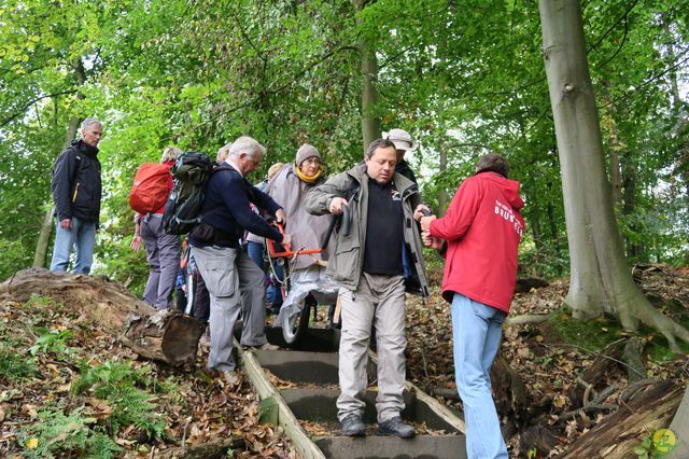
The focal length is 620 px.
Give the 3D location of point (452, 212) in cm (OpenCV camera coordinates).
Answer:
(77, -12, 440)

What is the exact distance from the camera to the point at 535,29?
10.1 m

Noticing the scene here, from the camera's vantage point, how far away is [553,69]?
7.29 m

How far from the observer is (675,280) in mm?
10148

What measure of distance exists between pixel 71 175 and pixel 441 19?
6008 mm

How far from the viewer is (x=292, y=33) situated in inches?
410

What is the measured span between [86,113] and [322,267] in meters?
13.3

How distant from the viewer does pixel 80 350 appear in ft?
17.9

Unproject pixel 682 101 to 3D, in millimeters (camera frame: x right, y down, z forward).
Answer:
(4756, -1798, 8703)

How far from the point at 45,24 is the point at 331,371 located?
11.3m

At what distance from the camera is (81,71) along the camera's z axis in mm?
21922

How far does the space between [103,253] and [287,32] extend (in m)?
11.2

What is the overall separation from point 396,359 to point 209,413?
1.62 meters

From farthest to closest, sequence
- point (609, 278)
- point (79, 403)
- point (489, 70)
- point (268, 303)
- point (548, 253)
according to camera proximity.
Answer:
point (548, 253) → point (489, 70) → point (268, 303) → point (609, 278) → point (79, 403)

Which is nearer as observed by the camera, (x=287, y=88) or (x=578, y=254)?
(x=578, y=254)

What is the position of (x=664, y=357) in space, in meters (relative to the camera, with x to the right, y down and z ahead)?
(3.29, 1.31, 6.34)

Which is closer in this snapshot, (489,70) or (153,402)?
(153,402)

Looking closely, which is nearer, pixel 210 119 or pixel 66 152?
pixel 66 152

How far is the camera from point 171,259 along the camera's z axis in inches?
316

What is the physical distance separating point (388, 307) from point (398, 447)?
1068mm

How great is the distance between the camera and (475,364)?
14.0ft

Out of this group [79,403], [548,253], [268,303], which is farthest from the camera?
[548,253]

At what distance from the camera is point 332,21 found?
34.0 ft
